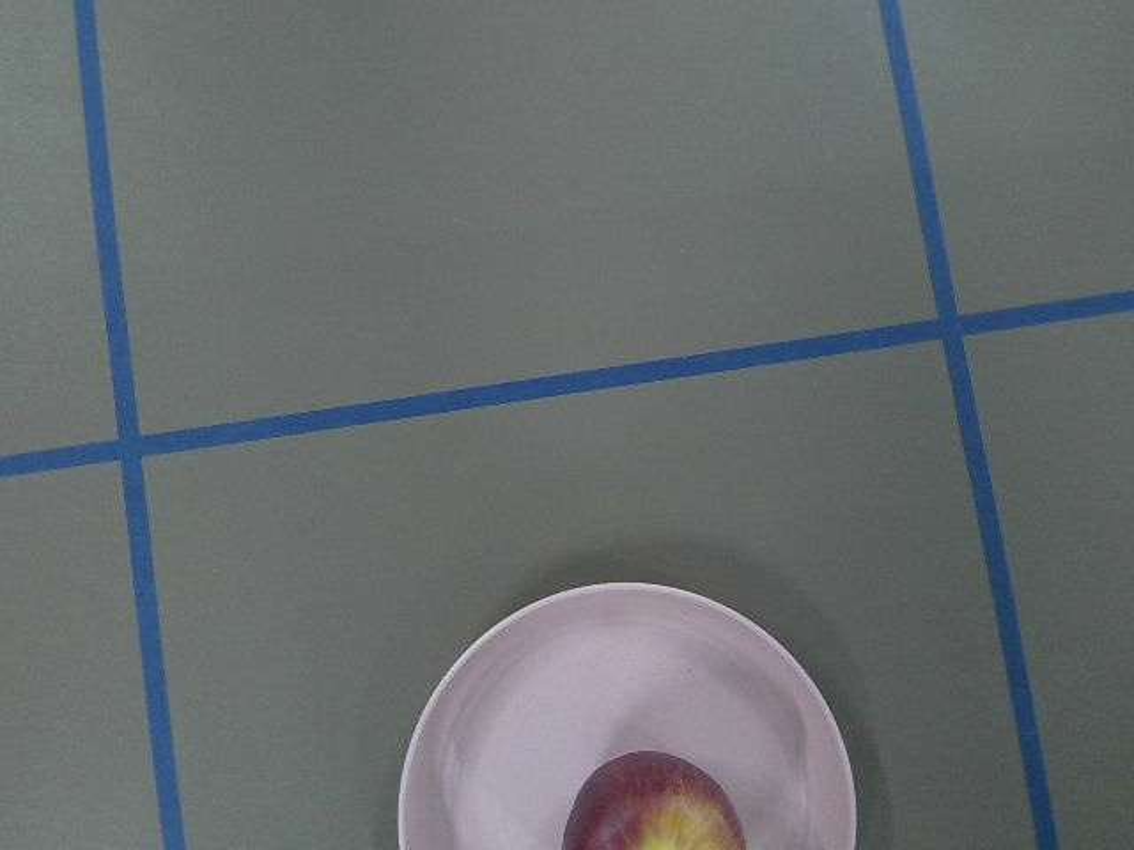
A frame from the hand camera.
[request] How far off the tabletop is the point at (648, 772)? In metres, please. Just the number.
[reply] 0.055
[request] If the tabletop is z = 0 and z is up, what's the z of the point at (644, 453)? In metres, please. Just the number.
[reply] 0.000
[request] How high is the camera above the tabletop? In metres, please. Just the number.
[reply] 0.401
